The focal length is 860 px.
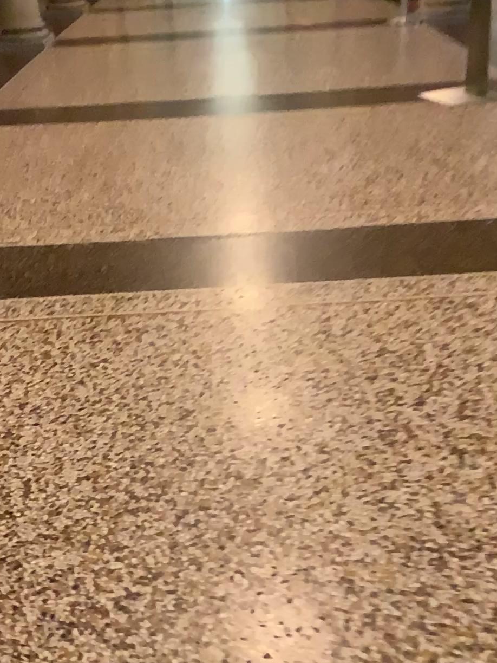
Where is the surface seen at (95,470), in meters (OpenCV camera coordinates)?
(-0.38, 0.34, 2.12)

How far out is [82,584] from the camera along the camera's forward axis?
1.78m

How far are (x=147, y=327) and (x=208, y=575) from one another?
3.77 ft

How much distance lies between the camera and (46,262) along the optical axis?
3.34 metres

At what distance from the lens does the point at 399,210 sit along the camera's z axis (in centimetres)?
366

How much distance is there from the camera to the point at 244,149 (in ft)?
14.9

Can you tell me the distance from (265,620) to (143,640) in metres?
0.23

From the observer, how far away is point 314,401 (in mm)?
2345

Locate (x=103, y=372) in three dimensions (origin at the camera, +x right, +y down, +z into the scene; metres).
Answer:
(-0.43, 0.12, 2.54)

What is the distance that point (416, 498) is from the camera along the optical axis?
1973 mm

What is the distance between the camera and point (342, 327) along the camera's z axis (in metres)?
2.72

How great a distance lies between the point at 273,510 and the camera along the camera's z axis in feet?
6.43

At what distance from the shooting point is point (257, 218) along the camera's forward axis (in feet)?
12.0

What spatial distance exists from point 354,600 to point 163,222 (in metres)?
2.27

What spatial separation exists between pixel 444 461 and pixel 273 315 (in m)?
0.91

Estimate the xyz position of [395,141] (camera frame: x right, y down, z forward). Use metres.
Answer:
(0.77, -1.00, 4.53)
